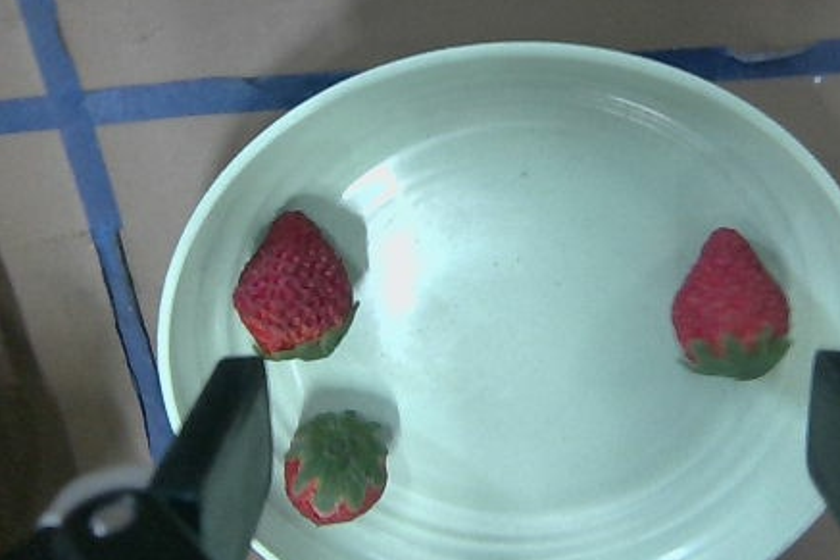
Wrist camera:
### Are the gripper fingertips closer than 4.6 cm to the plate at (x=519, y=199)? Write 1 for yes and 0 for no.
0

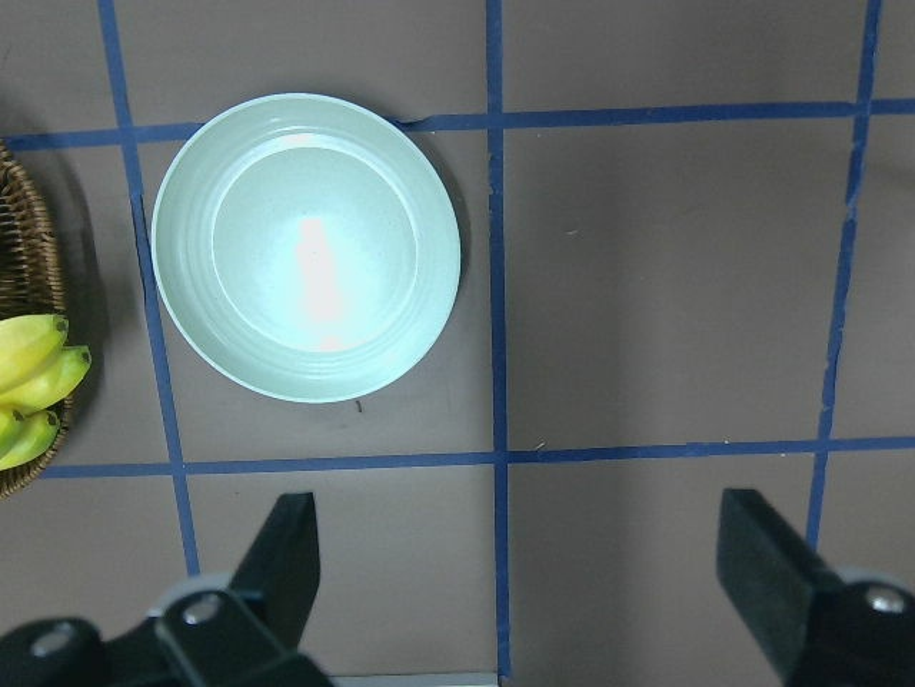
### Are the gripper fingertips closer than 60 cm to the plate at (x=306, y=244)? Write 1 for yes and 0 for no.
1

